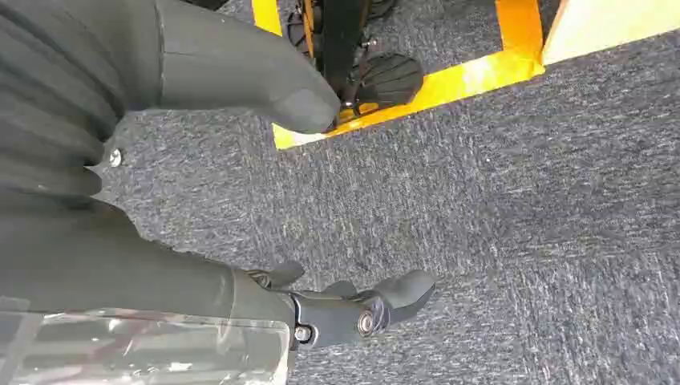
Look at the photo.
Input: How far apart, point to point, are the surface at (496,73) and the surface at (380,151) in cm?
Output: 24.1 centimetres
Input: Tell me how far it is between the surface at (394,206) and the surface at (388,175). I need it in cm.
Output: 6.0 centimetres
Input: More than 26 centimetres between the camera and the surface at (496,73)? (Y/N)
Output: Y
Input: please estimate depth for the surface at (388,175)
I need it in cm.
Output: 65.8 centimetres
Input: The surface at (560,117) is how far from the camera in cm?
Output: 56.0 centimetres
Input: Estimate how far the surface at (659,127) lies from the surface at (649,18) in the physical scene. I need it in cm.
Output: 15.9 centimetres
Input: Along the viewing direction, how far away is the surface at (659,127) in cm?
Output: 52.0 centimetres
